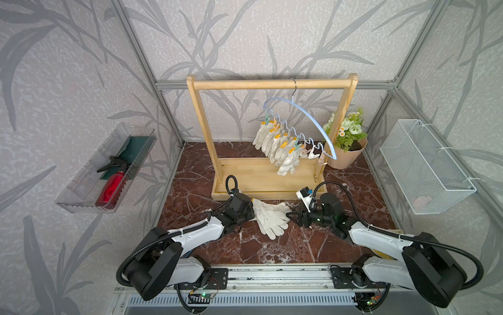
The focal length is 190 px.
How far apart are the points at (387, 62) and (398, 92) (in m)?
0.151
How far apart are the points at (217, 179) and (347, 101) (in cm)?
69.2
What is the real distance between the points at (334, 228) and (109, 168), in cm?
79.6
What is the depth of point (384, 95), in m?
1.025
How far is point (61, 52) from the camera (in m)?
0.540
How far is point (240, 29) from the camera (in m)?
0.795
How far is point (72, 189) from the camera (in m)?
0.567
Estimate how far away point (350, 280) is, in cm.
74.2
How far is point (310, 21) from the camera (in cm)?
77.8
